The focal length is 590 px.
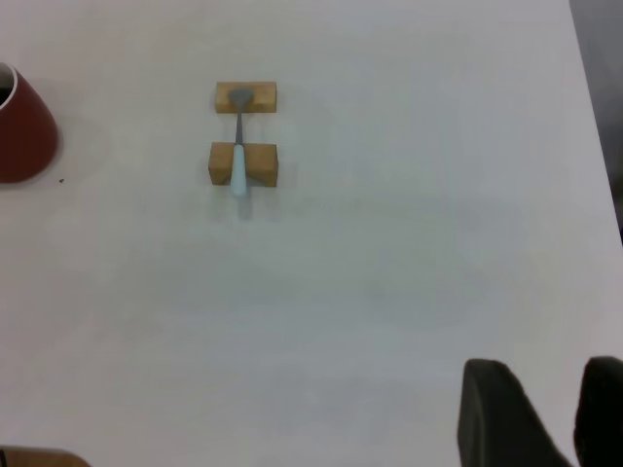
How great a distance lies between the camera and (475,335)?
18.93 inches

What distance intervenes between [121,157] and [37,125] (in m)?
0.076

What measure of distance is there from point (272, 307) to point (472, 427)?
390 millimetres

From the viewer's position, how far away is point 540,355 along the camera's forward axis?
18.62 inches

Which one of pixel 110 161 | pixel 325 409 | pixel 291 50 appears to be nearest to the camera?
pixel 325 409

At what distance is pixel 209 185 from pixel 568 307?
0.330 meters

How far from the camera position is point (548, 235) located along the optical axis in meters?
0.525

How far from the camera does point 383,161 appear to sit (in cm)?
56.5

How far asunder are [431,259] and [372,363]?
10.8 cm

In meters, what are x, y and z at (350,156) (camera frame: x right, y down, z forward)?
(0.043, -0.080, 0.568)

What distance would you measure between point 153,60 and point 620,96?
694 millimetres

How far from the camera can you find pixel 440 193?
0.547 meters

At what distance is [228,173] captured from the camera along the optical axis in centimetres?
53.9

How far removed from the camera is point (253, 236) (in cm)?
52.6

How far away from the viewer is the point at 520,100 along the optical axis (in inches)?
23.60

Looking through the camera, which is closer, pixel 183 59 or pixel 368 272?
pixel 368 272

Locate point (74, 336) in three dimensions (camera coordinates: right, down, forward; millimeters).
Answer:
(-188, 79, 483)

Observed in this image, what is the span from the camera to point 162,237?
20.71 inches

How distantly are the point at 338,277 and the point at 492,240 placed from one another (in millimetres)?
141

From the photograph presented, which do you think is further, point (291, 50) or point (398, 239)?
point (291, 50)

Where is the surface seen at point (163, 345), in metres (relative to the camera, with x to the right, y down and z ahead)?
(-0.115, 0.086, 0.478)

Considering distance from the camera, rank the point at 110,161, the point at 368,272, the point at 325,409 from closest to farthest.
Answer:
the point at 325,409 → the point at 368,272 → the point at 110,161
